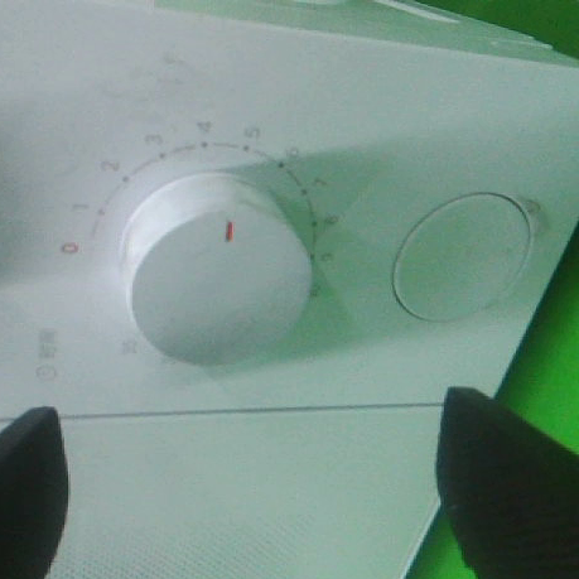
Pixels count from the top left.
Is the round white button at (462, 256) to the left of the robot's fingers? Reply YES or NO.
NO.

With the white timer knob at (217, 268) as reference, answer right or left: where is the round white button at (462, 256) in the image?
Right.

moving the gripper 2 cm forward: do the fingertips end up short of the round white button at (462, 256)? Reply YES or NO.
YES.

